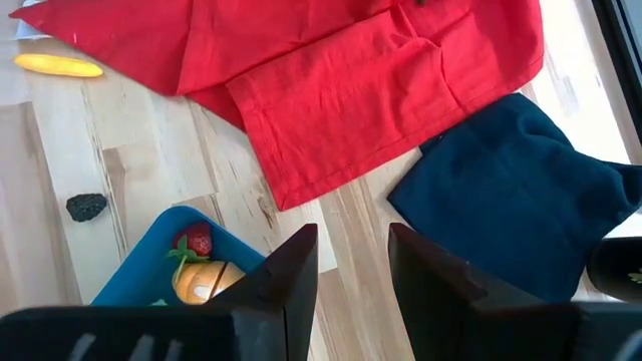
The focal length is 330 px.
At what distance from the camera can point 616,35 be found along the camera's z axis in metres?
0.409

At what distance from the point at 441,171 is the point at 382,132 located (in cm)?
7.5

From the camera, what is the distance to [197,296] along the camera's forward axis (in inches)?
10.18

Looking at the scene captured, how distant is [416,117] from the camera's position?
343 millimetres

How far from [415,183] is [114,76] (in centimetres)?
30.5

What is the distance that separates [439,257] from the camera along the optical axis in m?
0.078

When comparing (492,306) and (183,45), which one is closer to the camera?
(492,306)

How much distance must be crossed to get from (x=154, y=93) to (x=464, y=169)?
0.317m

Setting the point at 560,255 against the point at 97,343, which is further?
the point at 560,255

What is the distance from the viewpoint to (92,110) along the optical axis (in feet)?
0.940

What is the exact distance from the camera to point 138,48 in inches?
11.55

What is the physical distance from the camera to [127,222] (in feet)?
0.926

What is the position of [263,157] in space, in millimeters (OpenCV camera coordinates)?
(-61, -22, 309)

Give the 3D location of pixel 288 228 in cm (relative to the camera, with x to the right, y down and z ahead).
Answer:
(-3.7, 4.5, 31.0)

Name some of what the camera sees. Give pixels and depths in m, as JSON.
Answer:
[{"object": "small red strawberry", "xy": [198, 241], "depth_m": 0.265}]

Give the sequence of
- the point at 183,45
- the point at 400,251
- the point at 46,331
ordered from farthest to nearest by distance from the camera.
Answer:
the point at 183,45 > the point at 400,251 > the point at 46,331

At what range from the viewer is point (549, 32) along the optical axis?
1.289 ft

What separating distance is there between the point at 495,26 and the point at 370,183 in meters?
0.236
